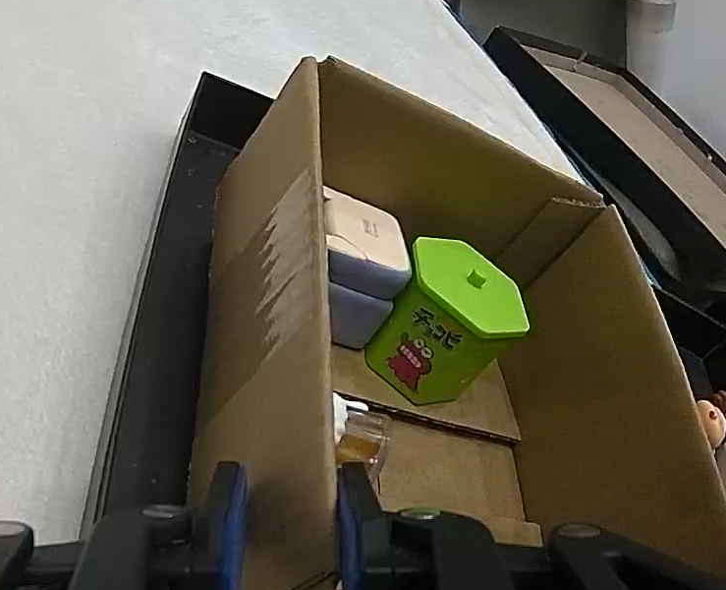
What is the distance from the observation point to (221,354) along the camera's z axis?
0.709 ft

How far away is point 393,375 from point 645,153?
66.8 centimetres

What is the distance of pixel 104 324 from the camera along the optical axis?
26.3 centimetres

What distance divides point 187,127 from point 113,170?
0.039m

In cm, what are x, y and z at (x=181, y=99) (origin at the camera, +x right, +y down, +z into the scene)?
(-9.7, -10.6, 37.9)

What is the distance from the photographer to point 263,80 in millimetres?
439

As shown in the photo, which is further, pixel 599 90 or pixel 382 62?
pixel 599 90

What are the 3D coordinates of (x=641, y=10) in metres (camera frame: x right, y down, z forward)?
(0.408, -0.408, 0.954)

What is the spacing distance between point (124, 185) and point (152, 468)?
5.94 inches

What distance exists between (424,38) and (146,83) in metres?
0.310

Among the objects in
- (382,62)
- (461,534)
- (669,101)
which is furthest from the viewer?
(669,101)

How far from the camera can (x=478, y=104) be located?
1.881 ft

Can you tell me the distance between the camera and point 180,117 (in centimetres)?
37.0

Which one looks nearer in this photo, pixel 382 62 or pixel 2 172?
pixel 2 172

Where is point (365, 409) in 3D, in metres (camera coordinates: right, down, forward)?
(0.001, 0.042, 0.269)

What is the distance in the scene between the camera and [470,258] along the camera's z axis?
302mm

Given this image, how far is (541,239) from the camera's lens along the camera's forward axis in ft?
1.082

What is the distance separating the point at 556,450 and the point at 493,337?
64 mm

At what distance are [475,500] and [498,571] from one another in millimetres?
217

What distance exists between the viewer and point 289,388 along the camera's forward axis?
164 mm

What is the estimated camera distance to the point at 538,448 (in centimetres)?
30.9

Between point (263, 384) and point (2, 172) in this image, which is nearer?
point (263, 384)

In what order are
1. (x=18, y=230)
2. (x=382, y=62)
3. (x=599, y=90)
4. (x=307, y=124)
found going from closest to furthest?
(x=307, y=124) < (x=18, y=230) < (x=382, y=62) < (x=599, y=90)
